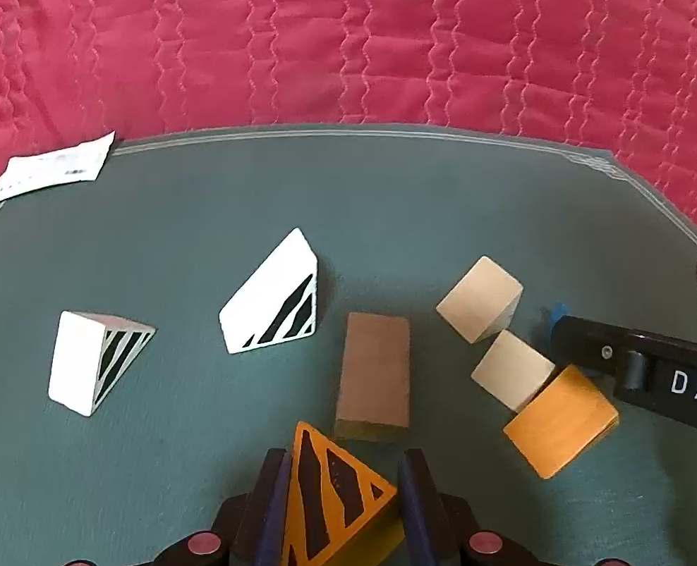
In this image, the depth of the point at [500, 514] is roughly 14cm.
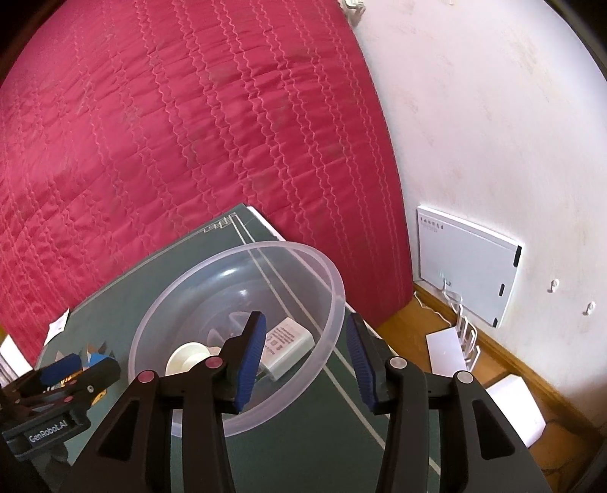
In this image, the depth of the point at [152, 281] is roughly 38cm.
